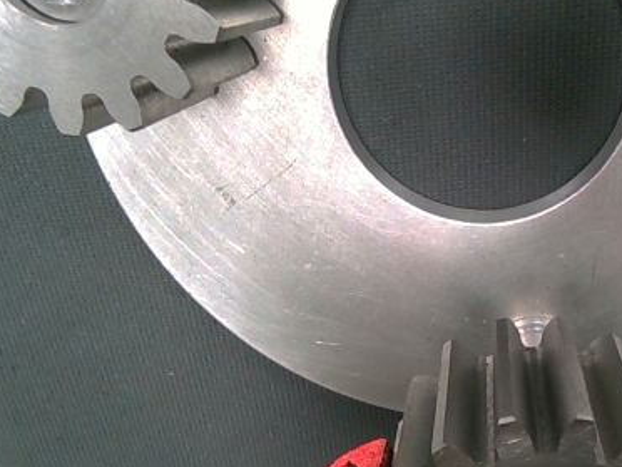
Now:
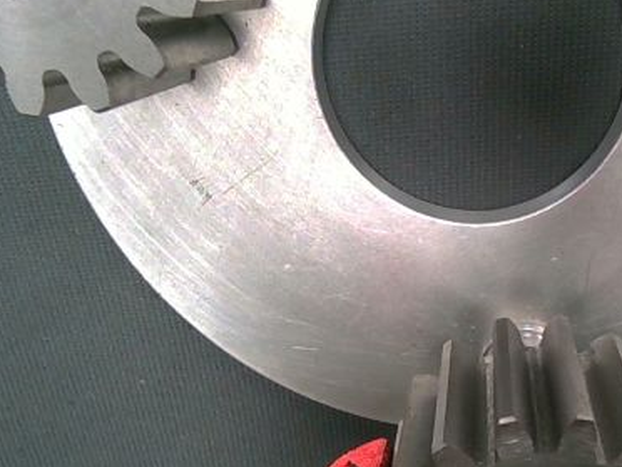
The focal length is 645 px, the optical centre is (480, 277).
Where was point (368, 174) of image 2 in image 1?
[382, 178]
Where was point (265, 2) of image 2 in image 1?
[282, 19]
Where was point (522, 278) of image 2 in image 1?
[531, 275]
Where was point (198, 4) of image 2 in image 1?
[220, 30]
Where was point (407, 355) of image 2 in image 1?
[422, 349]
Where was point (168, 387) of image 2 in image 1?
[198, 381]
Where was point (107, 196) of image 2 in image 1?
[140, 203]
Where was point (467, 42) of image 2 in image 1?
[474, 50]
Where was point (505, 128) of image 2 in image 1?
[512, 131]
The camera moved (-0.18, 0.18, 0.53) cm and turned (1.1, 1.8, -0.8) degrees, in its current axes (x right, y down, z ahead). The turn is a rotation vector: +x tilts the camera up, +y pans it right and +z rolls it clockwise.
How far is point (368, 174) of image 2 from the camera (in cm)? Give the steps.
Same point in image 1: (382, 178)
Lens distortion: small
Corrected for the turn = (382, 178) rotated by (-1.1, -1.8, 0.8) degrees = (363, 189)
Shift in y = 189 - 174 = 15 px
Pixels from centre = 189 - 277 = -88 px
Depth = (focal length * move down - pixels from centre * move ahead) / shift = (645 * 0.18 - (-88) * 0.53) / 15 = (116.1 - (-46.64)) / 15 = 162.74 / 15 = 10.8 cm
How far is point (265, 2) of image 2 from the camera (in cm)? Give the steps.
Same point in image 1: (282, 19)
Lens distortion: small
Corrected for the turn = (282, 19) rotated by (-1.1, -1.8, 0.8) degrees = (265, 28)
Shift in y = 28 - 2 = 26 px
Pixels from centre = 28 - 277 = -249 px
Depth = (focal length * move down - pixels from centre * move ahead) / shift = (645 * 0.18 - (-249) * 0.53) / 26 = (116.1 - (-131.97)) / 26 = 248.07 / 26 = 9.5 cm
